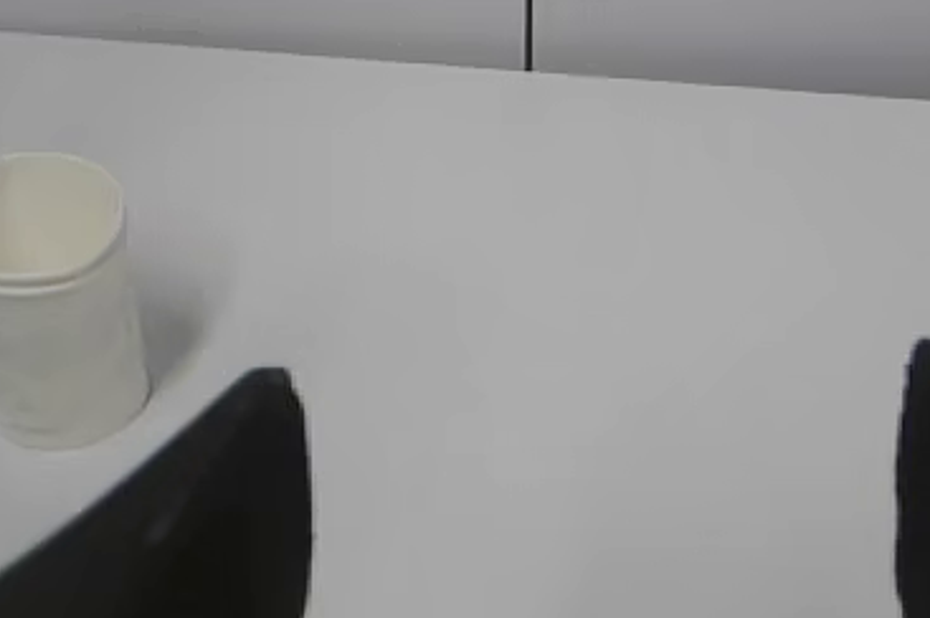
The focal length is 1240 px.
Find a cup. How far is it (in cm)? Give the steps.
Pixel: (39, 290)
Endpoints: (13, 156), (63, 446)
Size in the image = sqrt((63 - 13)^2 + (446 - 156)^2) = 294 px
True size: about 10.7 cm
Depth = focal length * true size / size in the image = 1240 * 10.7 / 294 = 45.1 cm
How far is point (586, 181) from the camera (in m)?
0.626
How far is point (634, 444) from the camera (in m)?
0.476
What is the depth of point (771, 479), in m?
0.465
